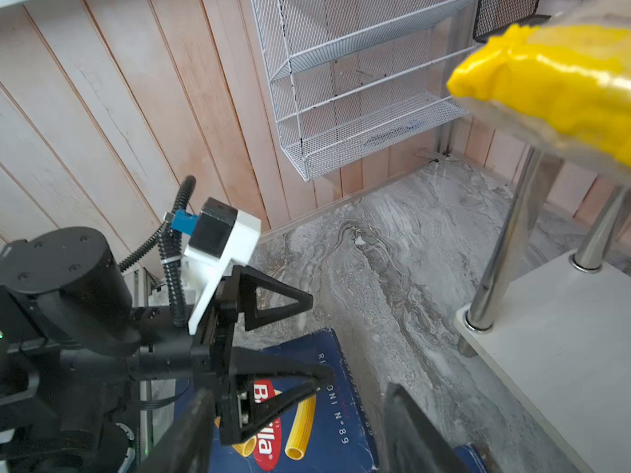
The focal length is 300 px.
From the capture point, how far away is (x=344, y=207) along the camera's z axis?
627 mm

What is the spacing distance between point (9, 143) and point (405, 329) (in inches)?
24.14

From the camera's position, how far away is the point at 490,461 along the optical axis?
1.065ft

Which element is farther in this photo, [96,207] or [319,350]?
[96,207]

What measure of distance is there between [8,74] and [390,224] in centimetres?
60.4

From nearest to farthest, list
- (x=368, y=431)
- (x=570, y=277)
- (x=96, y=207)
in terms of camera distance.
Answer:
(x=368, y=431), (x=570, y=277), (x=96, y=207)

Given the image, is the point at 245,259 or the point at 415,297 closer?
the point at 245,259

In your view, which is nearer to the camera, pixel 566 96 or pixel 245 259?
pixel 566 96

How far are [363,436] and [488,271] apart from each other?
0.19m

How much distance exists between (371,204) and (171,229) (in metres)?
0.47

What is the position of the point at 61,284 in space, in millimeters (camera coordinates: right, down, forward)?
(-146, 26, 160)

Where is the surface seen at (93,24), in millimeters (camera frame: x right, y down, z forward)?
(-290, -260, 364)

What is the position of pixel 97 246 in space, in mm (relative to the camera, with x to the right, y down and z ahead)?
(-142, 6, 183)

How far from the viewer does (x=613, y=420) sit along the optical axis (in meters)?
0.28

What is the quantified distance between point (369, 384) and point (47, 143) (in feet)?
1.82

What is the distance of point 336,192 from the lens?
70.0cm

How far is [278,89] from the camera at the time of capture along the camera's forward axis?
1.585ft

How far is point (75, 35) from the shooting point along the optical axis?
1.183ft

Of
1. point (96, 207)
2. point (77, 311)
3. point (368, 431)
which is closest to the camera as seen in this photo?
point (77, 311)

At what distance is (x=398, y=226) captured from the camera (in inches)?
22.39

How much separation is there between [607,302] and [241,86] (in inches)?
21.83

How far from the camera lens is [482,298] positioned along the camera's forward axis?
1.054ft

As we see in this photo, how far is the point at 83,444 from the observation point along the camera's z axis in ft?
0.82
